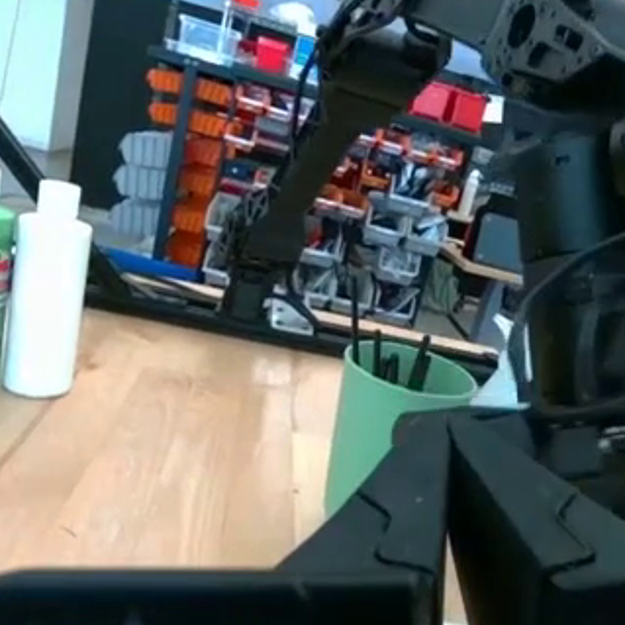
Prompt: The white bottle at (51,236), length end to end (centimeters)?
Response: Approximately 16.5 centimeters

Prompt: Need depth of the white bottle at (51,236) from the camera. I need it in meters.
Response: Approximately 0.453 meters

